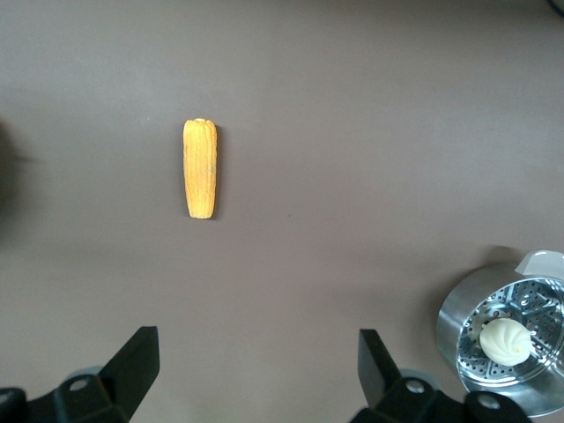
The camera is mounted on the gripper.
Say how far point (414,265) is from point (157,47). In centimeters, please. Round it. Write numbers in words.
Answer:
fifty-six centimetres
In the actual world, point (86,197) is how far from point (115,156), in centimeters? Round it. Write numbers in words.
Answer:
nine centimetres
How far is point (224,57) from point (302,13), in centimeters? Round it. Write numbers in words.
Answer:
fourteen centimetres
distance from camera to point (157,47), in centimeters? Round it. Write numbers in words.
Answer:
fifty-three centimetres
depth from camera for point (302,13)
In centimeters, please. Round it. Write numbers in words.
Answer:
fifty-three centimetres
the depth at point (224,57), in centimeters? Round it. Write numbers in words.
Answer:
fifty-four centimetres
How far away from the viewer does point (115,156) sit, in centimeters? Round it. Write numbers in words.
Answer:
fifty-six centimetres
